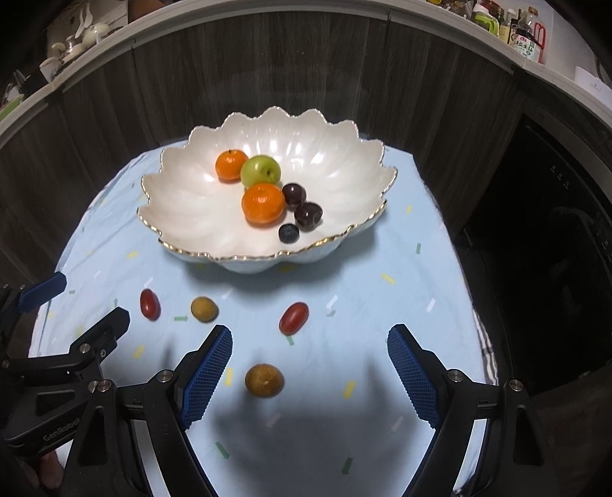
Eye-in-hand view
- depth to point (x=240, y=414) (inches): 6
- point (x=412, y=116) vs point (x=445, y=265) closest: point (x=445, y=265)
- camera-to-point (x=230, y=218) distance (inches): 10
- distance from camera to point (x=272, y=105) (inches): 18
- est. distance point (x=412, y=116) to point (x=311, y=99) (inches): 10
